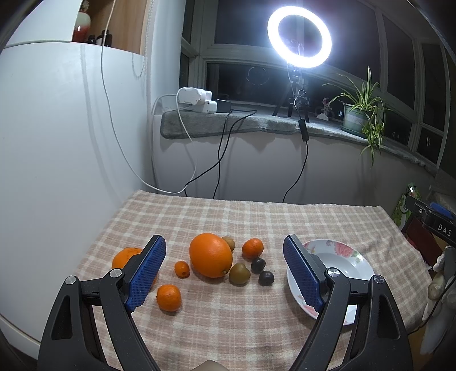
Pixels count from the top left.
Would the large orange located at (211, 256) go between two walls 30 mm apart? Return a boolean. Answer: false
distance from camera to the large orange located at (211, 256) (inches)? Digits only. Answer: 9.4
